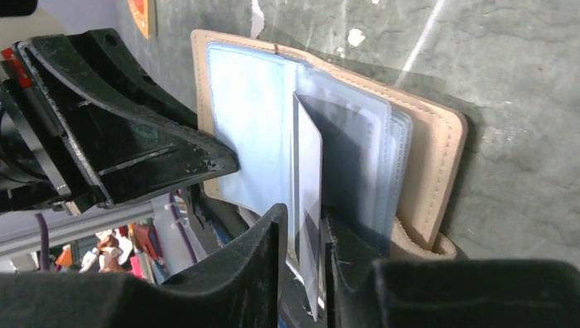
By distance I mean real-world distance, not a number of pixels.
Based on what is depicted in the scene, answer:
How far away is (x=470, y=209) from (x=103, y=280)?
0.097 metres

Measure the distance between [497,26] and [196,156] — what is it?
16.8 cm

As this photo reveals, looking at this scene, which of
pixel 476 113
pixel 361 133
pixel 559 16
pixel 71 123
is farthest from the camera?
pixel 71 123

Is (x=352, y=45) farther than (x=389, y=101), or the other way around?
(x=352, y=45)

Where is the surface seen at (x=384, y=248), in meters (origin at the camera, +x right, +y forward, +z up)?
(0.032, 0.119, -0.029)

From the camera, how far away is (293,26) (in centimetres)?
16.1

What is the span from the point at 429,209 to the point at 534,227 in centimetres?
2.9

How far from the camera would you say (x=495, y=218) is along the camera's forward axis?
0.095m

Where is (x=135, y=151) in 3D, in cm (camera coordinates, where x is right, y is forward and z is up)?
(-9.0, 21.8, 0.7)

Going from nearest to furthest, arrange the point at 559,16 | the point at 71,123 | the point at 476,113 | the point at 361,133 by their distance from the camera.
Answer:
the point at 559,16 → the point at 476,113 → the point at 361,133 → the point at 71,123

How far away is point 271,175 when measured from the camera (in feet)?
0.627

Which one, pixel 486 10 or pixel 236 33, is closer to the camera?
pixel 486 10

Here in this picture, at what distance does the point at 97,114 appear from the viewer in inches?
8.44

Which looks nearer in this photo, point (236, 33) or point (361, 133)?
point (361, 133)

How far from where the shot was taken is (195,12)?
0.272 m

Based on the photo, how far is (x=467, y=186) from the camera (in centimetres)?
10.1

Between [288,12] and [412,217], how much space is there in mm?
106

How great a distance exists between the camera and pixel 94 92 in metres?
0.201

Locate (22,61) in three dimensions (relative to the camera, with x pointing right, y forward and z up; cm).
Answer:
(-13.8, 19.7, 5.3)

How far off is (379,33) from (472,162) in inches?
2.05

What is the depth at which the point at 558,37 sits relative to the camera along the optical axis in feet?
0.238

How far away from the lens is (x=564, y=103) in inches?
2.92

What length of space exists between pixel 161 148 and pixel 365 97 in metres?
0.142
